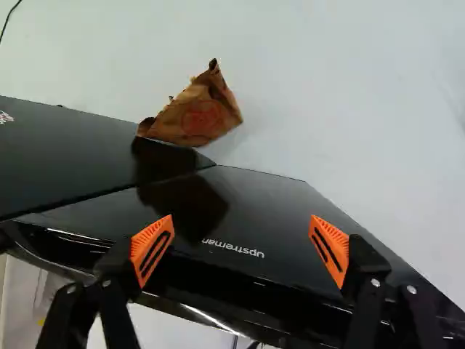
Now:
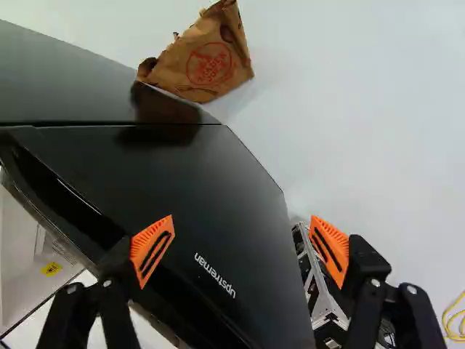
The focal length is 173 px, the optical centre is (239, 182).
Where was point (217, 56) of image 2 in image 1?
[208, 110]
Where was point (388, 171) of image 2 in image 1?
[379, 200]
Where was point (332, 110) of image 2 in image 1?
[316, 147]
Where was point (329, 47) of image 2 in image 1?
[307, 95]
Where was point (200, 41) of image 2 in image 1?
[192, 101]
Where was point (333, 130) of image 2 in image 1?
[319, 165]
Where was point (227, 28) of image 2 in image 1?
[214, 90]
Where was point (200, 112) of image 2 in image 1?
[195, 154]
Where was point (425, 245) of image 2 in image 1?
[430, 273]
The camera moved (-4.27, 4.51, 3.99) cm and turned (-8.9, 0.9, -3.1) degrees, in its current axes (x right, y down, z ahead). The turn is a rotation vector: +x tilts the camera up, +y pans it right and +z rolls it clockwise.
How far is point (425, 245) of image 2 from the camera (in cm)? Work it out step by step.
Match in image 1: (430, 273)
Lens distortion: too large to triangulate
Depth by eye ≈ 89.8 cm
